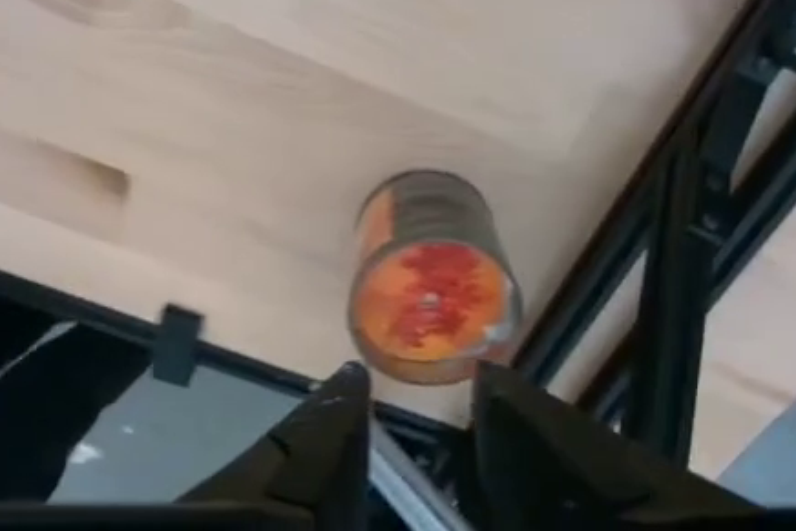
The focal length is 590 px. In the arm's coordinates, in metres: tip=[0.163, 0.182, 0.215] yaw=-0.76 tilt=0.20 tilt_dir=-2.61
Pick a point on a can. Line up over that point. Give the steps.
Can: pixel (433, 318)
Spot straight below the gripper: (408, 87)
Error right in the picture ≈ 0.014 m
Error up in the picture ≈ -0.087 m
Picture right, in the arm's axes = (cos(yaw), sin(yaw)) = (cos(-0.76), sin(-0.76)) = (0.725, -0.689)
Picture up, in the arm's axes = (-sin(yaw), cos(yaw)) = (0.689, 0.725)
Move = error right × picture right + error up × picture up = 0.014 × (0.725, -0.689) + (-0.087) × (0.689, 0.725) = (-0.050, -0.073) m
Goal = tip + move = (0.163, 0.182) + (-0.050, -0.073) = (0.113, 0.109) m
Length of the move = √((-0.050)² + (-0.073)²) = 0.088 m
Lined up already (within 0.02 m)? 0.088 ≥ 0.02, so no
